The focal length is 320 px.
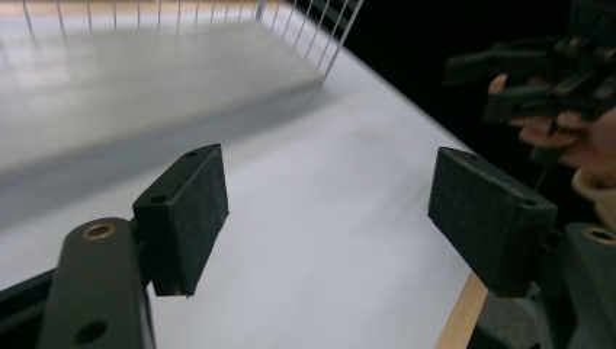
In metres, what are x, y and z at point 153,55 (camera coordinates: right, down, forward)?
(-0.169, -0.129, 0.341)

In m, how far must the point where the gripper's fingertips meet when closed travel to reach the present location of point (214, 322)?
0.161

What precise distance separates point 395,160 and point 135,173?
0.981 feet

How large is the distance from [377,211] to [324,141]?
10.4 cm

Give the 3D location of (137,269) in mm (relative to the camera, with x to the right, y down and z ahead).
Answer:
(-32, 18, 59)

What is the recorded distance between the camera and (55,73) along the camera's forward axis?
277 mm

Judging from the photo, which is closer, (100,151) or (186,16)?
(100,151)

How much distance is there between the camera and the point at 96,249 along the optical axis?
0.205ft

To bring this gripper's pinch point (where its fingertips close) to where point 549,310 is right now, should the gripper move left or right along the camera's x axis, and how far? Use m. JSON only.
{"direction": "right", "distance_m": 0.048}

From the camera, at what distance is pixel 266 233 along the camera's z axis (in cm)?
27.0

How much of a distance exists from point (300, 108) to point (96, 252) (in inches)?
14.02

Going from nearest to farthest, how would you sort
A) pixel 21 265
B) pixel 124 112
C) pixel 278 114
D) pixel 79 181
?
pixel 21 265, pixel 79 181, pixel 124 112, pixel 278 114

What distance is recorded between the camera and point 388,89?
1.771ft

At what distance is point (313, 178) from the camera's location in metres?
0.333

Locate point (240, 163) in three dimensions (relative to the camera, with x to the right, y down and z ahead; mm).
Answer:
(-66, -11, 308)

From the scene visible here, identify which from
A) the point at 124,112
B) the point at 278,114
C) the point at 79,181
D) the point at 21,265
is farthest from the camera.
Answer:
the point at 278,114

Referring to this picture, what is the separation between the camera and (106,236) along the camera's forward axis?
0.066 m

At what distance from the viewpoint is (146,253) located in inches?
2.80

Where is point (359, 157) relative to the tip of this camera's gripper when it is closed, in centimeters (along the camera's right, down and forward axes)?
(5.8, -1.6, 27.9)

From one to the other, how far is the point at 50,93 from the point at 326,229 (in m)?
0.264

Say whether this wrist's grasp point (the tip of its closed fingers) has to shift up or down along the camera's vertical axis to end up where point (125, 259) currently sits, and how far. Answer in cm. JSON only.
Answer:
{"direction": "down", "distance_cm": 2.1}

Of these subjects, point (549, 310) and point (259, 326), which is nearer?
point (549, 310)

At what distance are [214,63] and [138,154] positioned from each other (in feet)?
0.527

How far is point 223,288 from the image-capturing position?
22.7cm

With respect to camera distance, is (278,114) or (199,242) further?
(278,114)

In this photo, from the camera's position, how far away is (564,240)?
0.069 m

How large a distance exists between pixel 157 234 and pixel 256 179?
9.12 inches
